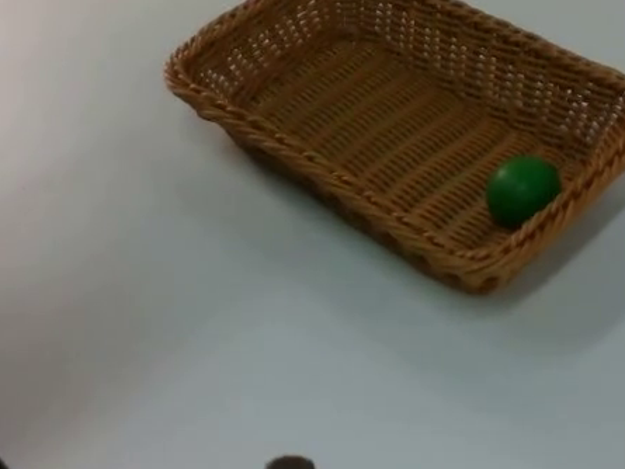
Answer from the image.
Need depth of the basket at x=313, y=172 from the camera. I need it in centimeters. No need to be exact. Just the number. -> 51
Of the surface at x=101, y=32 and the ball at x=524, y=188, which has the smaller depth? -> ball at x=524, y=188
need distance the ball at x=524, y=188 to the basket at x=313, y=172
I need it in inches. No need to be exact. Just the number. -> 5
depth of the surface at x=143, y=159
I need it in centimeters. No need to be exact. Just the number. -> 61
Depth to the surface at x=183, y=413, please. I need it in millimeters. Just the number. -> 460
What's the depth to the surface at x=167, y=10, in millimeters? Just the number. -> 750
